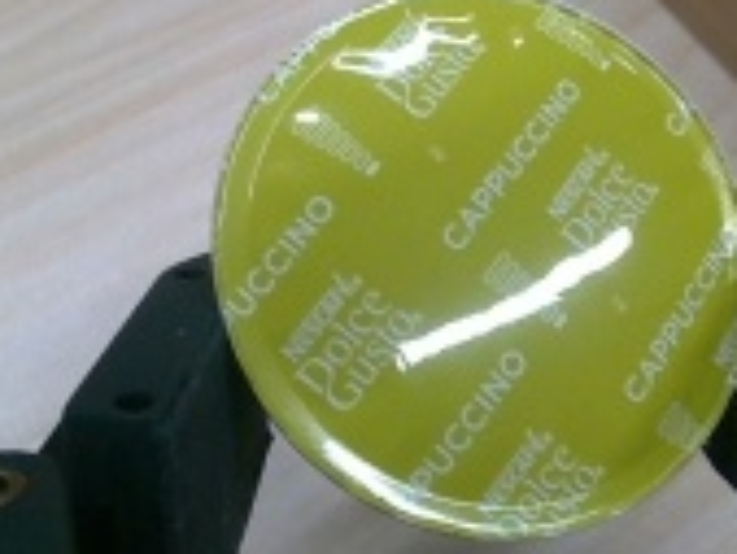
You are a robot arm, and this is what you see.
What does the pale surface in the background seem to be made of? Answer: It seems to be made of wood, or something with a wood-grain finish.
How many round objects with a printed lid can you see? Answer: There is one round object with a printed lid.
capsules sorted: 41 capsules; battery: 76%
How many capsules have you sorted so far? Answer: I have sorted 41 capsules so far.
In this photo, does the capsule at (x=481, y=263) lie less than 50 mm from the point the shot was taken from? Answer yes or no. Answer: No.
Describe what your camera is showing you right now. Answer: A round, yellow-green Nescafé Dolce Gusto cappuccino capsule is seen lid-on, with shiny reflections across its printed top. Dark gripper-like parts show at its left and right sides, and a pale wood-grain surface lies behind it.
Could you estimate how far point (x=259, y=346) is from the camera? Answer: From the viewpoint of this photo, point (x=259, y=346) is 82 mm away.
